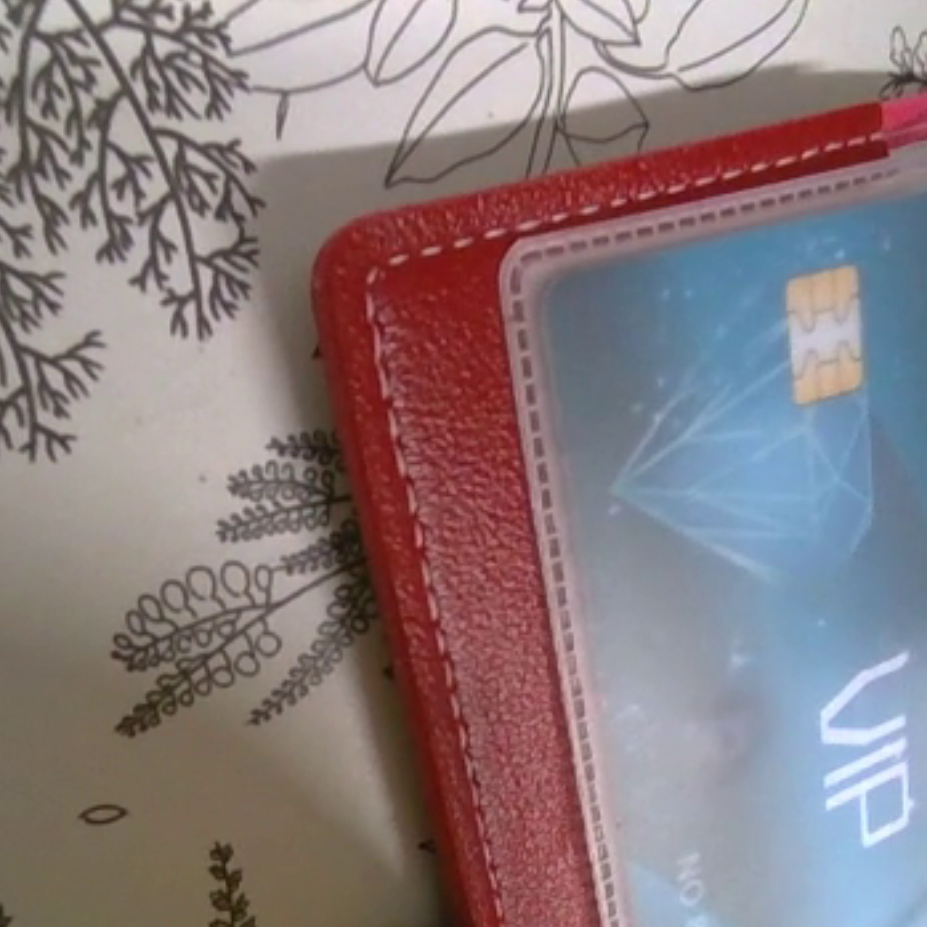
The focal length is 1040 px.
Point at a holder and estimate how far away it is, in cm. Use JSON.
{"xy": [444, 583], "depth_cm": 8.1}
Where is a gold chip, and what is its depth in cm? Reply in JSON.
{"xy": [827, 333], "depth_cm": 9.2}
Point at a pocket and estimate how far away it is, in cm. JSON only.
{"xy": [577, 636], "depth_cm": 8.7}
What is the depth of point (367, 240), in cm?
7.2
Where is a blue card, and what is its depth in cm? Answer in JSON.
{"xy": [803, 662], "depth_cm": 9.9}
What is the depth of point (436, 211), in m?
0.074
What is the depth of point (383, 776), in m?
0.090
